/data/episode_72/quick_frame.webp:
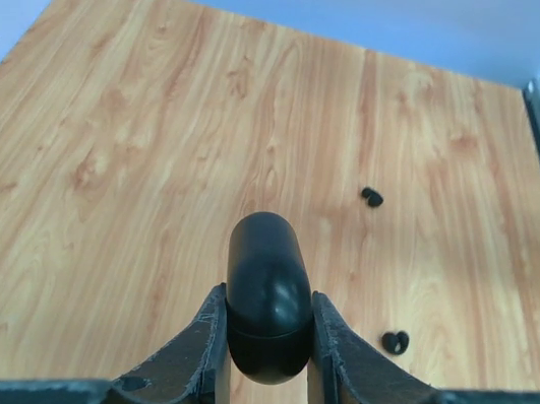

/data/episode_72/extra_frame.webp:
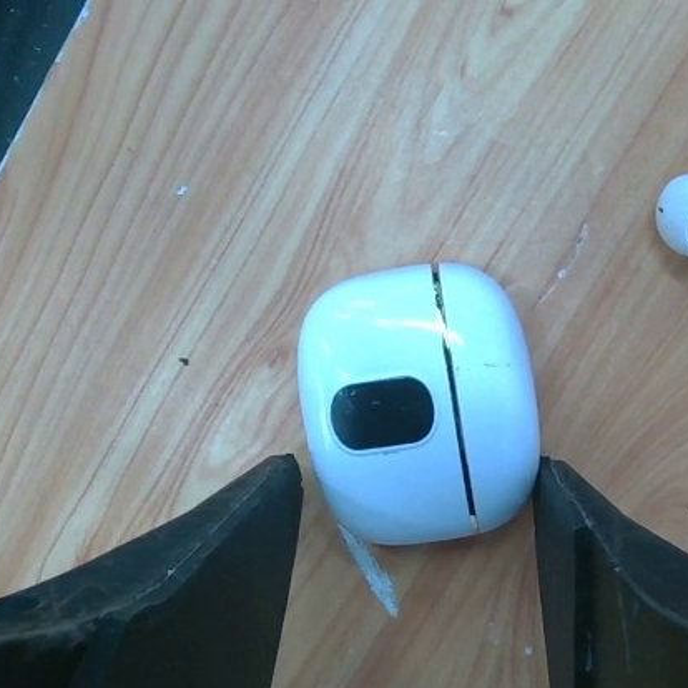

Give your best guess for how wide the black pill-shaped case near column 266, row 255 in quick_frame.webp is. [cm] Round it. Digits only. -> 2
